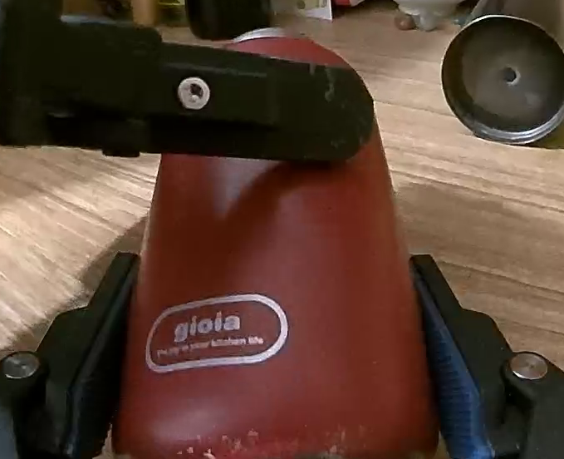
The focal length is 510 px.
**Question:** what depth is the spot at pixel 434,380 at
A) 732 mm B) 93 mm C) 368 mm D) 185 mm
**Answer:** B

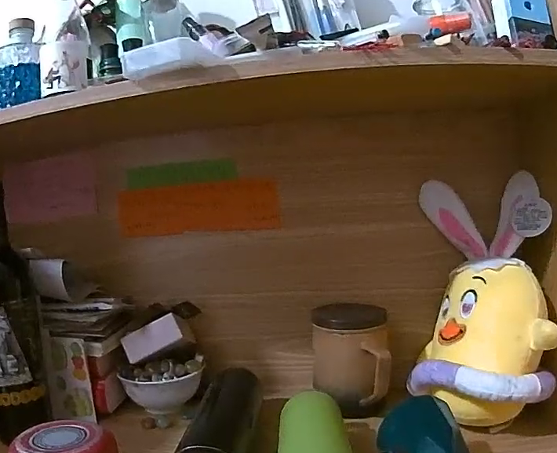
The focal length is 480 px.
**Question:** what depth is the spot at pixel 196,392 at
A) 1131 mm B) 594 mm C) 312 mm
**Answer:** B

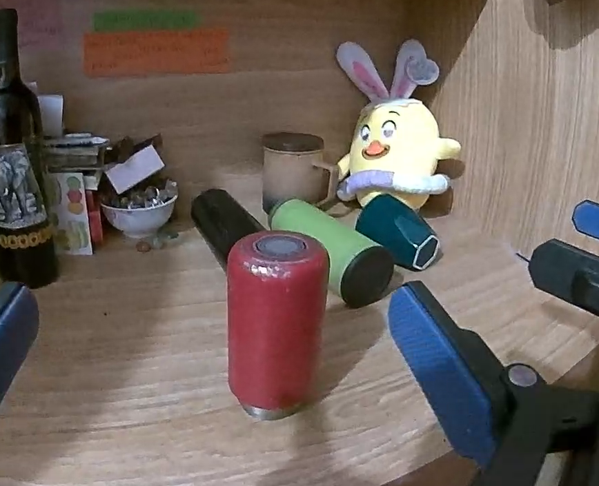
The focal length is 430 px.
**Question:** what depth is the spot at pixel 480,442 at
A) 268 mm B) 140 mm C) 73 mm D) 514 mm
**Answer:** C

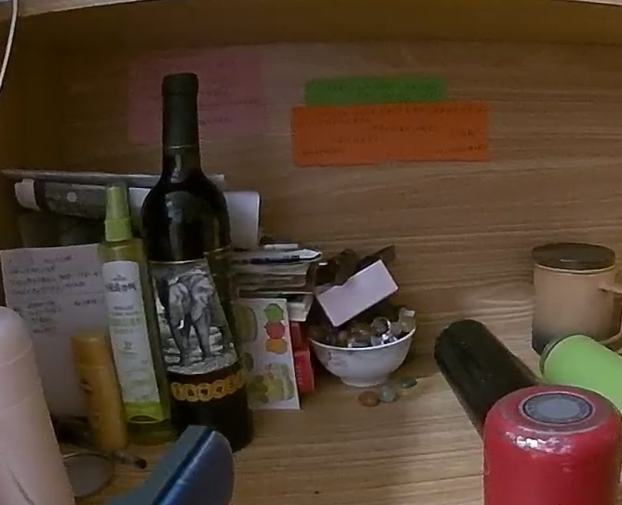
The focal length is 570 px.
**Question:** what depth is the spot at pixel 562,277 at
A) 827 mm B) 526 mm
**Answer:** B

